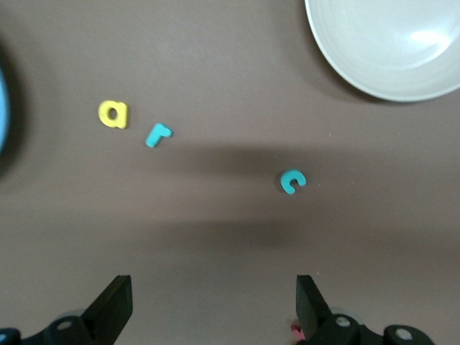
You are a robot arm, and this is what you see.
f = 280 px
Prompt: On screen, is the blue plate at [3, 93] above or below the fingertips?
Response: The blue plate at [3, 93] appears above the fingertips in the image.

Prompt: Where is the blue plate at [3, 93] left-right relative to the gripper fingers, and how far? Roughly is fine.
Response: 19 cm to the left, roughly.

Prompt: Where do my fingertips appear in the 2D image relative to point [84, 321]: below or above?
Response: In the 2D image, the fingertips are above point [84, 321].

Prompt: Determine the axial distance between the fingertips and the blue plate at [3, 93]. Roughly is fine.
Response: Estimated 8 cm.

